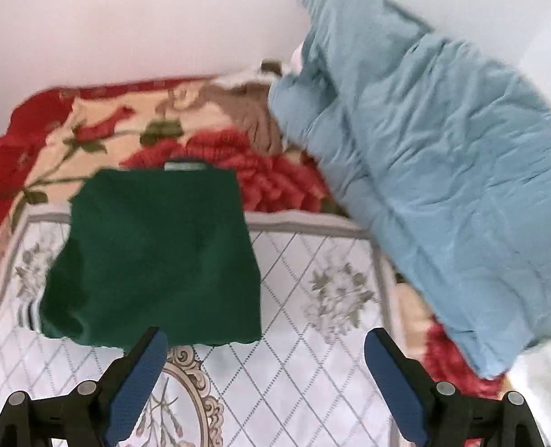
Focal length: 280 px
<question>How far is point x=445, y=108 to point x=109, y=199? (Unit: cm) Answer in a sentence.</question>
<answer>The distance separating point x=445, y=108 and point x=109, y=199 is roughly 54.6 centimeters.</answer>
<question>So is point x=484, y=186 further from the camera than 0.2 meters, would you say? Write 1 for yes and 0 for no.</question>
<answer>1</answer>
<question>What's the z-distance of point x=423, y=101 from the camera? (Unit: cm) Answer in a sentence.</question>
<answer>The camera sees point x=423, y=101 at a depth of 34.6 centimeters.</answer>
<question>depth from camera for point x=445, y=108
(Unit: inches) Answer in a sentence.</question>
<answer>The depth of point x=445, y=108 is 13.0 inches.</answer>
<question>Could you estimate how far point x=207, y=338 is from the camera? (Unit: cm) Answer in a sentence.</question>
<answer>The camera is separated from point x=207, y=338 by 37.9 centimeters.</answer>
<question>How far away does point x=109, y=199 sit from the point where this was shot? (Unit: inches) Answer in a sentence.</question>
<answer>In this image, the depth of point x=109, y=199 is roughly 15.8 inches.</answer>
